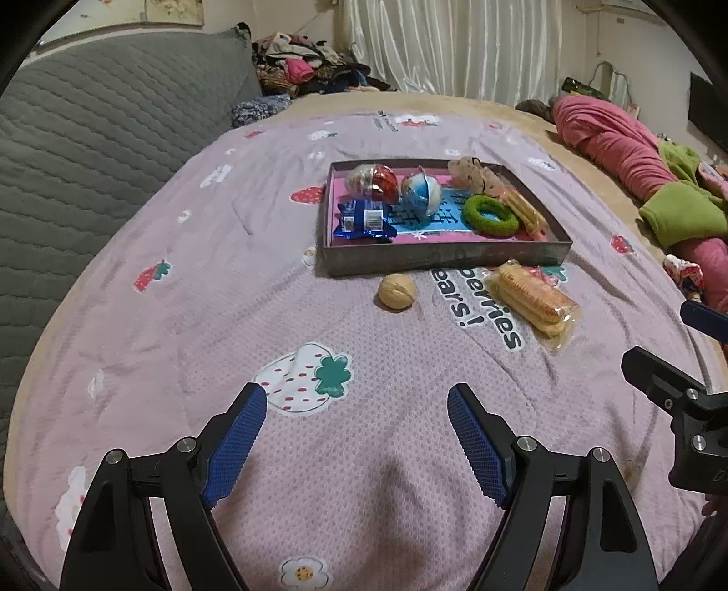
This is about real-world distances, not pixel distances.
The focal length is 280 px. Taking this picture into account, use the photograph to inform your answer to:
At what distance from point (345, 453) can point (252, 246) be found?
25.8 cm

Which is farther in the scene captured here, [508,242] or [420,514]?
[508,242]

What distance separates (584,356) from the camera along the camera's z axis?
0.636ft

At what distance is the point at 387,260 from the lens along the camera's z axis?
28.4cm

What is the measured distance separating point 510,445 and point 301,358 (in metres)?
0.17

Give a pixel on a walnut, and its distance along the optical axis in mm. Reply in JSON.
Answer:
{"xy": [397, 292], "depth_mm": 250}

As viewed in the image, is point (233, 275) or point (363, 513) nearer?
point (363, 513)

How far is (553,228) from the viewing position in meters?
0.30

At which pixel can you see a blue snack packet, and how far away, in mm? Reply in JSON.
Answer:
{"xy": [364, 221], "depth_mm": 306}

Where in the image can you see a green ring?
(492, 216)

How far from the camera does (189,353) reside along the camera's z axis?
221 mm

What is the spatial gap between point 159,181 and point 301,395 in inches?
29.34

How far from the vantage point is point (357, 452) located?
169 mm

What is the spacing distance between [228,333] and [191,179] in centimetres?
46.6

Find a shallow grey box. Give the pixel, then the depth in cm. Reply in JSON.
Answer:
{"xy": [436, 261], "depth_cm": 28.9}

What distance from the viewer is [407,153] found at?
473 mm

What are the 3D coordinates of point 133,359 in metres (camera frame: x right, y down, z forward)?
(-0.229, 0.049, 0.214)

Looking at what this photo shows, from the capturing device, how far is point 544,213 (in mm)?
320

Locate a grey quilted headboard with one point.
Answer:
[91, 150]

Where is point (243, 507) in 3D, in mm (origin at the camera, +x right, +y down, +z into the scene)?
(-77, 129, 141)

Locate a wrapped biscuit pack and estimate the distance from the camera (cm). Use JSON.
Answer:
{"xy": [535, 299], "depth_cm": 21.6}

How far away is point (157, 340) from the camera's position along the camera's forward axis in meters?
0.23
